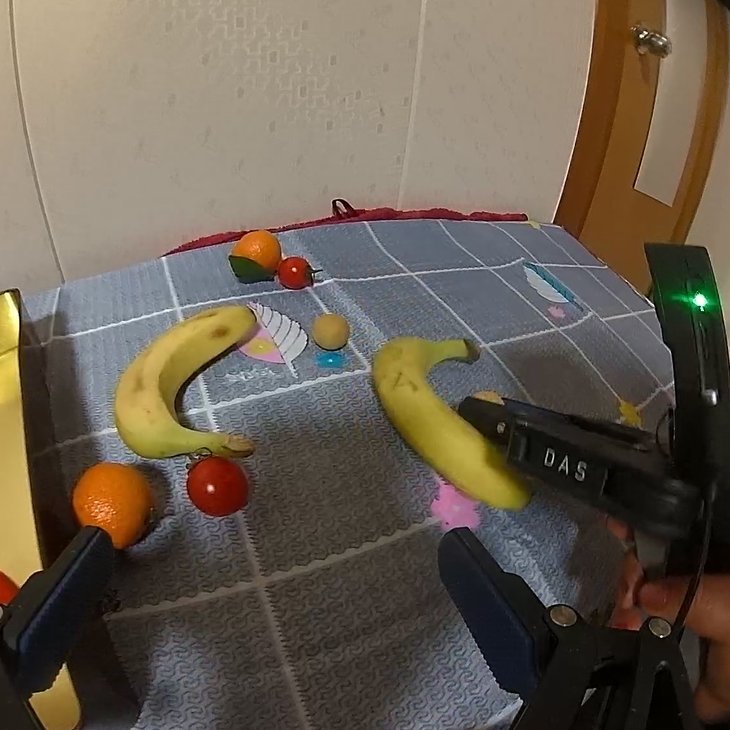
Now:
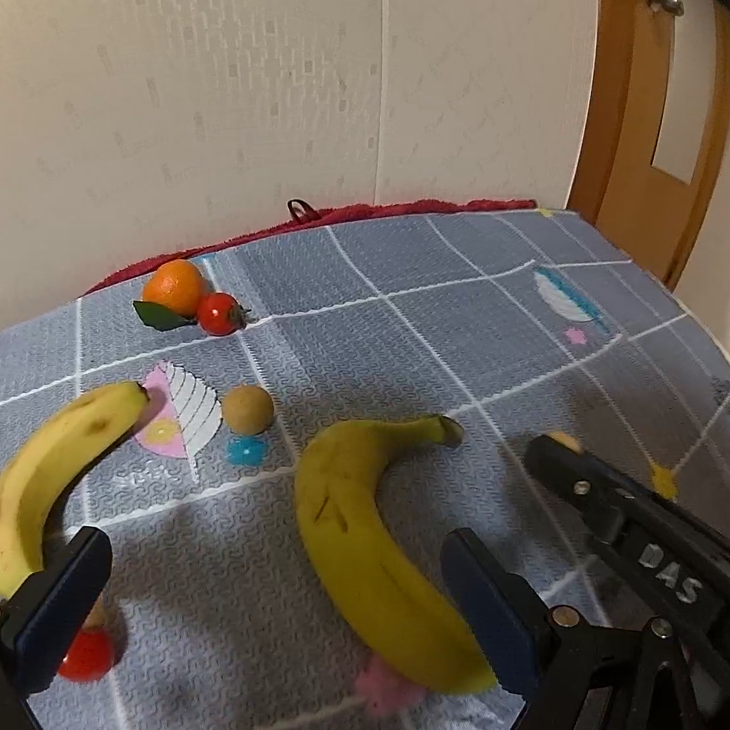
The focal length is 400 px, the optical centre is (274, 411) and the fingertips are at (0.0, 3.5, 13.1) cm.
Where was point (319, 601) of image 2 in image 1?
[397, 452]
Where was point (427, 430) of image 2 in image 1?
[457, 348]
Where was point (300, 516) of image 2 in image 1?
[382, 388]
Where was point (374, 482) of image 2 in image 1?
[426, 375]
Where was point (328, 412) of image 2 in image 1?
[384, 339]
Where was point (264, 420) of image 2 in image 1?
[343, 339]
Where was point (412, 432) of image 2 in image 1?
[447, 347]
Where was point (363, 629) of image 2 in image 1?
[437, 452]
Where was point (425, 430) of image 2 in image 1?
[455, 347]
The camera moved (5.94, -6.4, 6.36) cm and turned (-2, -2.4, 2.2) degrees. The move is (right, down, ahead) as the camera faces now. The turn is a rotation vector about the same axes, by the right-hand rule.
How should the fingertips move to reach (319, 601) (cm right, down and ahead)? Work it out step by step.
Match in image 1: (397, 452)
Lens distortion: too large to triangulate
Depth by eye ≈ 14.7 cm
Right of the camera ≈ 1.8 cm
Down from the camera ≈ 7.6 cm
Offset = (right, down, depth) - fingertips = (1.8, 7.6, 14.7) - (0.0, 3.5, 13.1) = (1.8, 4.1, 1.6) cm
Would the fingertips close on that exact spot? no
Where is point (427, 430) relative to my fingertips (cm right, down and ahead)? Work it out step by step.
Match in image 1: (457, 348)
Lens distortion: too large to triangulate
Depth by eye ≈ 17.9 cm
Right of the camera ≈ 7.2 cm
Down from the camera ≈ 0.9 cm
Offset = (right, down, depth) - fingertips = (7.2, 0.9, 17.9) - (0.0, 3.5, 13.1) = (7.2, -2.6, 4.8) cm
Would the fingertips close on that exact spot? no
